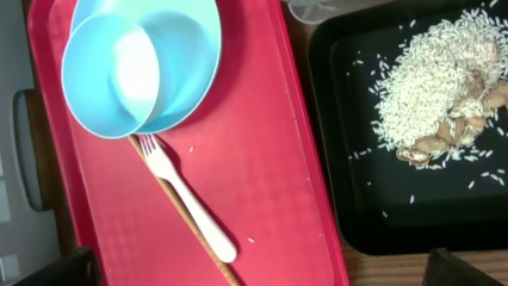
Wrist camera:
To line up with the white fork at (158, 160), the gripper must shift left.
For the fingertips to be even with the white fork at (158, 160), the arm must advance 275 millimeters.
